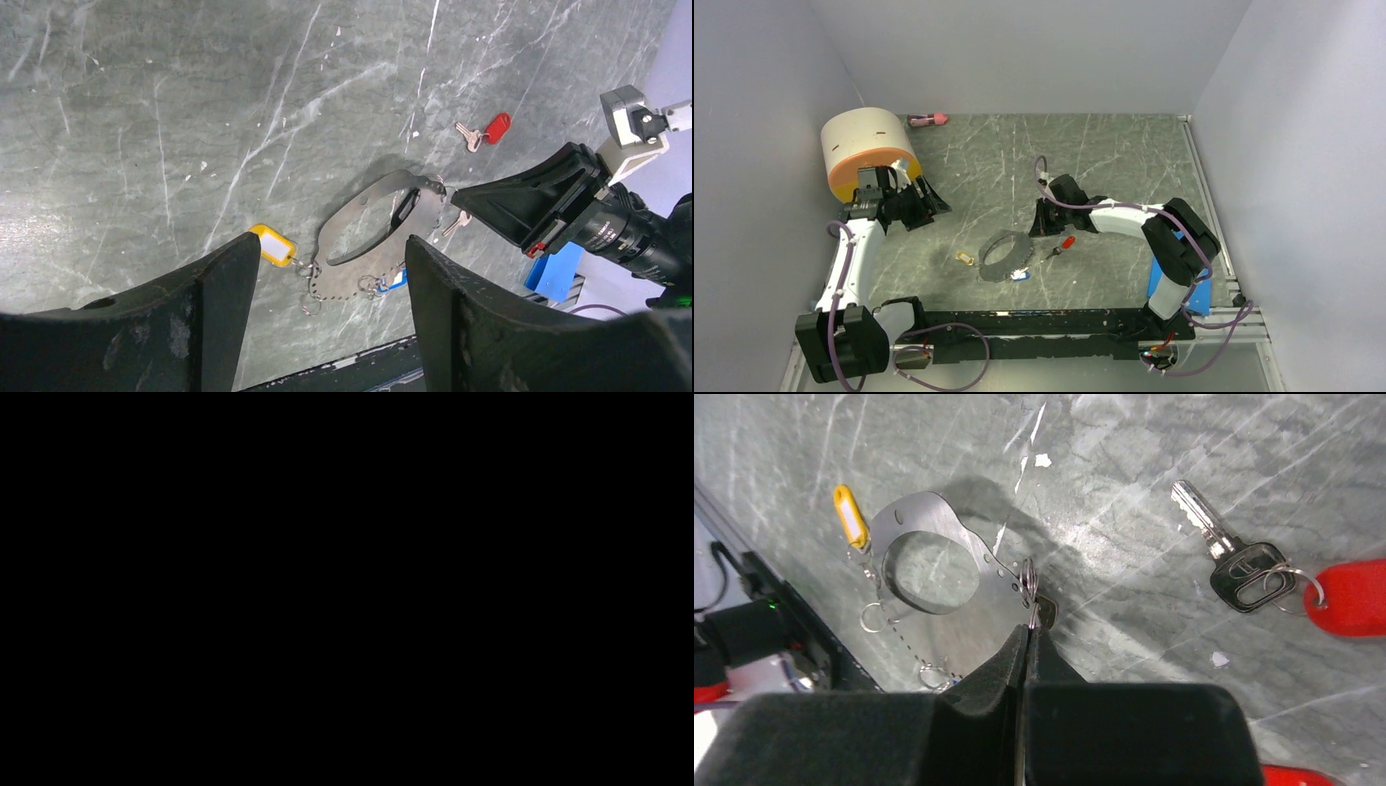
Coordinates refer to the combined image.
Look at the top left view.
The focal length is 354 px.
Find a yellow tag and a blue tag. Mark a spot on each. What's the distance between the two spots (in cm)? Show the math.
Yellow tag: at (276, 247), depth ≈ 29.6 cm
Blue tag: at (397, 279), depth ≈ 40.6 cm
Gap in the image plane ≈ 12.9 cm
Depth gap = 40.6 - 29.6 = 11.0 cm
Distance = √(gap in the image plane² + depth gap²) = √(12.9² + 11.0²) = 17.0 cm
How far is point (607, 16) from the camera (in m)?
0.507
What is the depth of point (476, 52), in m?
0.371
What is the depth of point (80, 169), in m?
0.205
